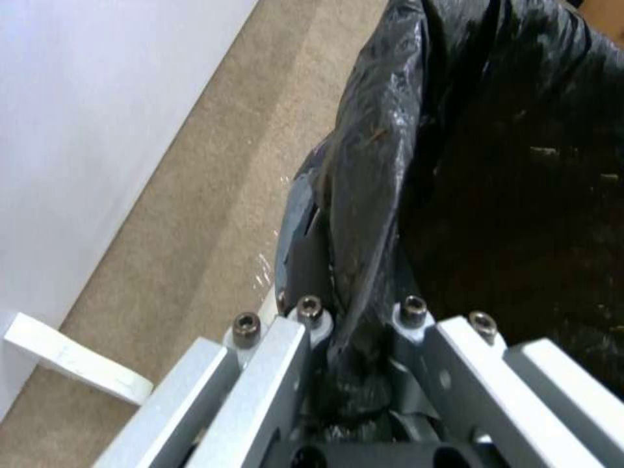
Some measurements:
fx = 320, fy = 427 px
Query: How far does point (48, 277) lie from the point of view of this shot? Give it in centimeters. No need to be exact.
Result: I'd say 38cm.
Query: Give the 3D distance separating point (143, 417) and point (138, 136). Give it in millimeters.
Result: About 484mm.
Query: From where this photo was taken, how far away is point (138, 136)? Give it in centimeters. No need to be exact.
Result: It's 47cm away.
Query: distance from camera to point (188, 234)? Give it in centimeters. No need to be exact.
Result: Estimated at 54cm.
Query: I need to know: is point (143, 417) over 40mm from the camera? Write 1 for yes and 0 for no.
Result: 1
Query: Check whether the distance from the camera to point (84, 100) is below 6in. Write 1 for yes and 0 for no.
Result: 0
